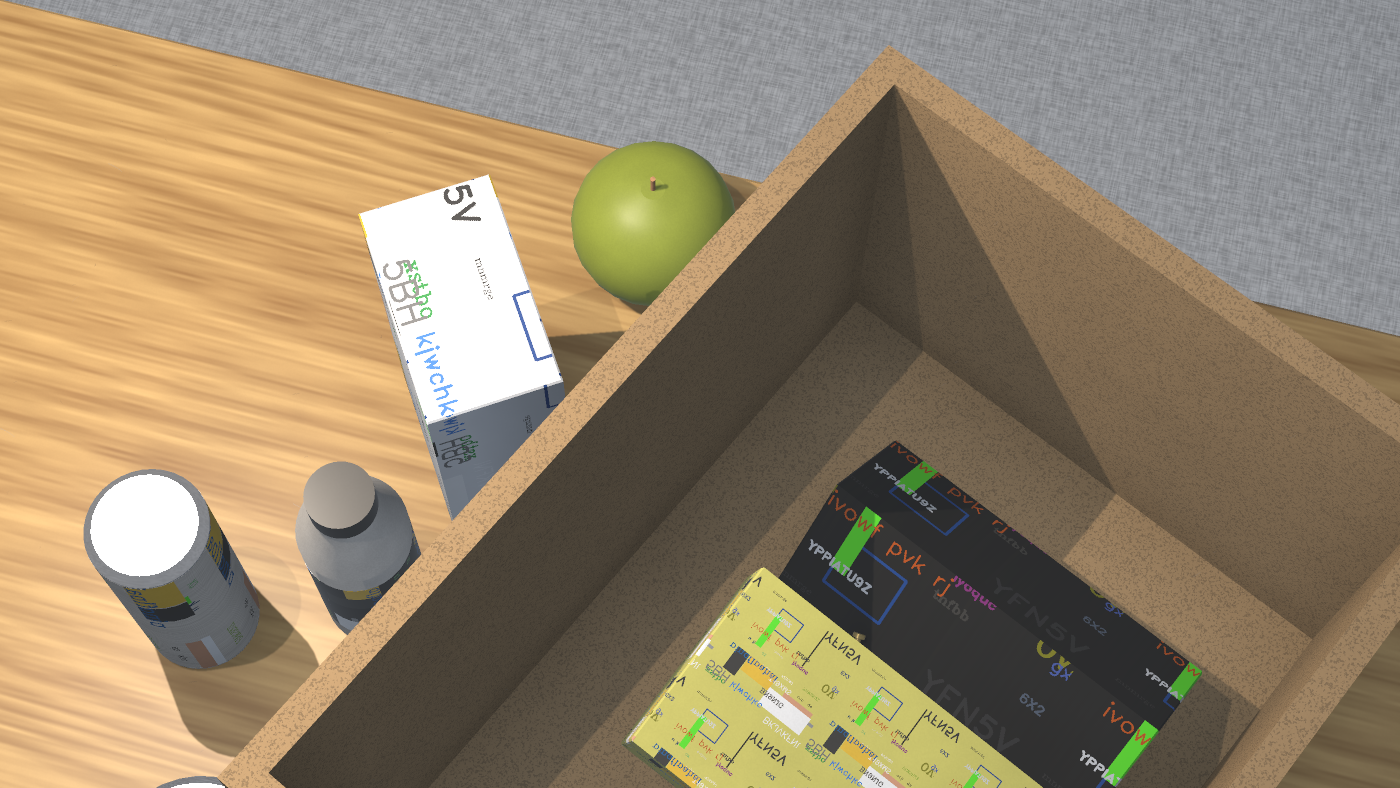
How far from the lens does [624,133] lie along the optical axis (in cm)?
199.4

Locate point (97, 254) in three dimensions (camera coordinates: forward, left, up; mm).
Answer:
(1164, 303, 70)

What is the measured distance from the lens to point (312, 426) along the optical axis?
1130 millimetres

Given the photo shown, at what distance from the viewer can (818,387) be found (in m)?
1.137

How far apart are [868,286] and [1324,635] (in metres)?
0.277

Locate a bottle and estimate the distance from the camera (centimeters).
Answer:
[353,539], 98.2 centimeters

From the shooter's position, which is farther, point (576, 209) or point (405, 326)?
point (576, 209)

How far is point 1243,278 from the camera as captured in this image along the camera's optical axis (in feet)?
6.389

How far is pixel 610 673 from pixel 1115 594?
0.796 ft

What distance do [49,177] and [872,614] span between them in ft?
1.585

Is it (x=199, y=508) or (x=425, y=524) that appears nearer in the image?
(x=199, y=508)

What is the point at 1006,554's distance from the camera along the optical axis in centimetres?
103.5

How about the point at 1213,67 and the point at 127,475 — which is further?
the point at 1213,67

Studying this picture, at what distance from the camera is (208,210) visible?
1.174m

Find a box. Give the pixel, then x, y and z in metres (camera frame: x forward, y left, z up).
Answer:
(987, 624), at (1.002, -0.125, -0.100)

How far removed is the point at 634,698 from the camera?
1077 millimetres

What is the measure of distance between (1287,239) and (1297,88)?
0.148 m

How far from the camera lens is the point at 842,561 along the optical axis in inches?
40.49

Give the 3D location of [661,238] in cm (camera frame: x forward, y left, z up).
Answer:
(109.4, 1.8, 7.4)
